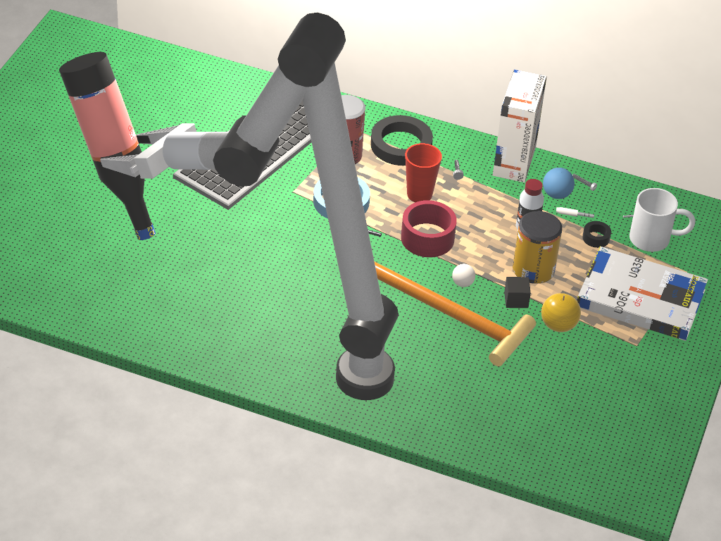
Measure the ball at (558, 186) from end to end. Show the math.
Actual span ≈ 5.5 cm
Edge pixels: (558, 168), (558, 199)
Span in the image = 199 - 168 = 31 px
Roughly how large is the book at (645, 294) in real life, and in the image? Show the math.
Actual span ≈ 19.4 cm
Edge pixels: (587, 276), (697, 310)
Span in the image = √((697 - 587)² + (310 - 276)²) = 115 px
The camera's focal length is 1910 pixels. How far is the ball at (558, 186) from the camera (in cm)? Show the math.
Distance from the camera = focal length × actual span / span in the image = 1910 × 5.5 / 31 = 338.9 cm
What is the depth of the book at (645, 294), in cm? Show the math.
Distance from the camera = focal length × actual span / span in the image = 1910 × 19.4 / 115 = 322.2 cm
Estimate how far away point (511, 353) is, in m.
3.171
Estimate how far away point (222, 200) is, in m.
3.394
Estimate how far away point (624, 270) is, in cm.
330.1
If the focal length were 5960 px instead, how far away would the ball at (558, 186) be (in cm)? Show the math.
Distance from the camera = focal length × actual span / span in the image = 5960 × 5.5 / 31 = 1057.4 cm
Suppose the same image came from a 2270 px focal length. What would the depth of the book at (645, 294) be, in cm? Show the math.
Distance from the camera = focal length × actual span / span in the image = 2270 × 19.4 / 115 = 382.9 cm
